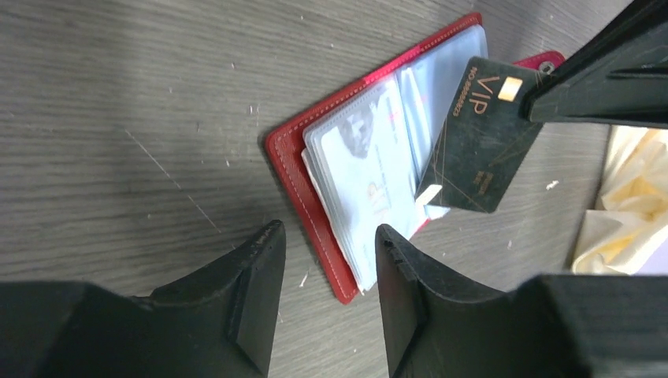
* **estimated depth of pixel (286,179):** 145 mm.
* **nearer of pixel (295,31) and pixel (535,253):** Pixel (295,31).
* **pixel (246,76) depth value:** 126 mm.
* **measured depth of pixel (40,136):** 94 mm.
